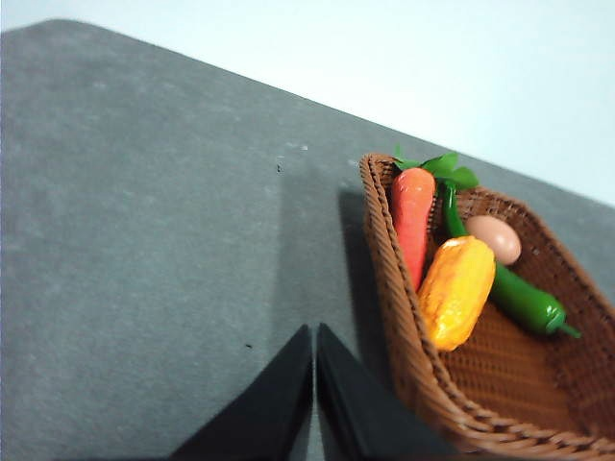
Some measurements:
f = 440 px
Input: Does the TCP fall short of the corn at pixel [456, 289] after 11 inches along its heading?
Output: no
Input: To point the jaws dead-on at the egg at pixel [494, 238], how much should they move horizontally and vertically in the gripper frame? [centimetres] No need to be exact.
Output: The alignment correction needed for the egg at pixel [494, 238] in the gripper frame is 17 centimetres right and 8 centimetres down.
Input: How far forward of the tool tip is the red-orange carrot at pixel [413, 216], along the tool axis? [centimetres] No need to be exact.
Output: About 25 centimetres along the axis.
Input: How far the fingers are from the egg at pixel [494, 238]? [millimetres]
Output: Roughly 338 millimetres.
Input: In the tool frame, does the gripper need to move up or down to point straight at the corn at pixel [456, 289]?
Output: In the gripper frame, pointing straight at the corn at pixel [456, 289] requires the gripper to move down.
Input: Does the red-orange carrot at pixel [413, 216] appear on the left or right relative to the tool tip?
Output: Right, that's it.
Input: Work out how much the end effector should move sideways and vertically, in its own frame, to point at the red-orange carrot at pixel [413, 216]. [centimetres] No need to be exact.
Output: It's 8 centimetres right and 5 centimetres down in the gripper's frame.
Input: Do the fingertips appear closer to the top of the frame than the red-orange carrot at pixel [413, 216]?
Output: No.
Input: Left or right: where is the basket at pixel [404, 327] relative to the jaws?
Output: Right, that's it.
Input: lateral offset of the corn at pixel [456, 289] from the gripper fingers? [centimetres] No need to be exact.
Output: Maybe 9 centimetres right.
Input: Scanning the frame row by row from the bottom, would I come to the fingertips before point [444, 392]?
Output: No.
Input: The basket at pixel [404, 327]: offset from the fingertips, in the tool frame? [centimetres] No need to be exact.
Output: The TCP reaches the basket at pixel [404, 327] after a tool-frame translation of 5 centimetres right, 6 centimetres down and 10 centimetres forward.
